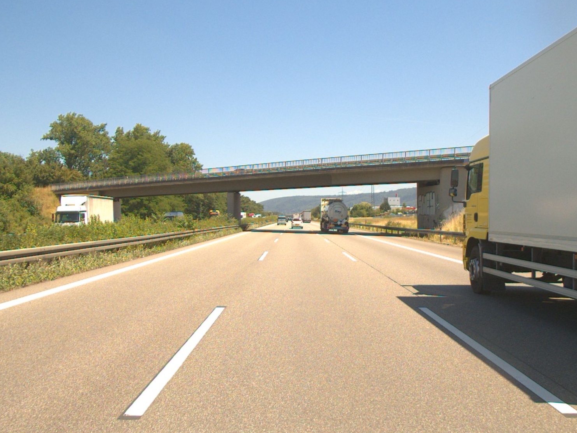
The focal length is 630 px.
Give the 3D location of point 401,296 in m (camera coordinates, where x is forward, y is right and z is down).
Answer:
(12.46, 2.27, 1.53)

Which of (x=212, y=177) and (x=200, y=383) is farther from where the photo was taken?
(x=212, y=177)

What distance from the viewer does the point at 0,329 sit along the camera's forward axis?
862 centimetres

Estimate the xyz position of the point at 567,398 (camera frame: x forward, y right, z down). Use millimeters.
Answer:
(5439, 2457, 1523)

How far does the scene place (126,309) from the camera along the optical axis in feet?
34.4

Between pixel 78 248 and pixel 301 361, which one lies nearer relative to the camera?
pixel 301 361

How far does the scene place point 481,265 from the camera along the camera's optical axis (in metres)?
13.0

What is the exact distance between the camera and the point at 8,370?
6.38m

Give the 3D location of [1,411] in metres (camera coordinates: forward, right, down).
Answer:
(5.05, -2.26, 1.47)

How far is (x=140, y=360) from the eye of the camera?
22.4 feet

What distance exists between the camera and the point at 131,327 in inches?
345

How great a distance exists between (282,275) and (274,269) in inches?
73.7

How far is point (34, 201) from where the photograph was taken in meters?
80.8

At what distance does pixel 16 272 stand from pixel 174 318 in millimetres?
5583

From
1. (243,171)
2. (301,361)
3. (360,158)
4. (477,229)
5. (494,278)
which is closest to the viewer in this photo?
(301,361)

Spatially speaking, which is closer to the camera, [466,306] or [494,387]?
[494,387]

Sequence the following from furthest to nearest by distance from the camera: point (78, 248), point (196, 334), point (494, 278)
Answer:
point (78, 248) > point (494, 278) > point (196, 334)

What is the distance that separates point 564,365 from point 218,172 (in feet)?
233

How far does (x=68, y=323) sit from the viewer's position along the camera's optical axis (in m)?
9.15

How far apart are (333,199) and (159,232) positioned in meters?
37.8

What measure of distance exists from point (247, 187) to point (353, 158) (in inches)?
659

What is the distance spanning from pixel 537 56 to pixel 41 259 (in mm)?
12071

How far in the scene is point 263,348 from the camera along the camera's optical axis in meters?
7.42
